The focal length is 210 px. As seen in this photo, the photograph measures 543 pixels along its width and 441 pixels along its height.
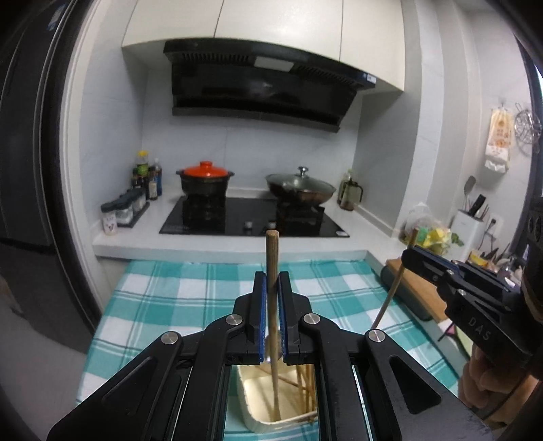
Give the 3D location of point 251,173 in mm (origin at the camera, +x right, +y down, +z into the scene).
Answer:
(-98, -284, 1135)

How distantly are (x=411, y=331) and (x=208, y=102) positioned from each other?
1194mm

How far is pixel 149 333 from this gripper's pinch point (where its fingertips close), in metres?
0.42

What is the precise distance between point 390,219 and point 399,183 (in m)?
0.18

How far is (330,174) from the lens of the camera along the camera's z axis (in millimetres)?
1218

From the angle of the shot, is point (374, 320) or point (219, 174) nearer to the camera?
point (374, 320)

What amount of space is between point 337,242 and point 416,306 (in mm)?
394

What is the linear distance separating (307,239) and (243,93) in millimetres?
697

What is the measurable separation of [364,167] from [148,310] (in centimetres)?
121.0

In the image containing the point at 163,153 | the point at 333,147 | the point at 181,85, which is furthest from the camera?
the point at 333,147

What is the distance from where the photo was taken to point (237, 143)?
1.04 m

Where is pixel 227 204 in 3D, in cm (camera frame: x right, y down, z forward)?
(-20.2, -9.5, 97.9)

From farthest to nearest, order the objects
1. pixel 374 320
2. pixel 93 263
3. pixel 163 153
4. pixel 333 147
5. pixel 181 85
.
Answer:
pixel 333 147 > pixel 163 153 > pixel 181 85 > pixel 93 263 > pixel 374 320

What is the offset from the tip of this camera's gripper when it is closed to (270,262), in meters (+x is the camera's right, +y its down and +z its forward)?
(0.001, -0.010, 0.005)

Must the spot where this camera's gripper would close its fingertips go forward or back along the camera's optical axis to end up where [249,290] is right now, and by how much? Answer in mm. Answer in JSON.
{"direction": "forward", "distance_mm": 439}

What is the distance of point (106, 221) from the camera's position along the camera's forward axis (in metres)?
0.56

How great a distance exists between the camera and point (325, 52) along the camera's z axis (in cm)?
59.0

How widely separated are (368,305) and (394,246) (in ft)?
1.30

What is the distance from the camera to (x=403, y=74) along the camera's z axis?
0.66 meters

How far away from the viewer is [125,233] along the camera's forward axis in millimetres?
621

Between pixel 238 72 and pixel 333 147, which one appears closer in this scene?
pixel 238 72

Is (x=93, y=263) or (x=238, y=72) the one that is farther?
(x=238, y=72)

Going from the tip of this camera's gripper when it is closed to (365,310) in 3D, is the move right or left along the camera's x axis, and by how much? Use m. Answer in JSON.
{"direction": "right", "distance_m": 0.275}

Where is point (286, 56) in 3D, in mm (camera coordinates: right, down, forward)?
(63, -631, 596)

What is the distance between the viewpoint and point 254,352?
0.07 meters

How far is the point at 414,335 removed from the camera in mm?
427

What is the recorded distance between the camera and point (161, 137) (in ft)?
3.08
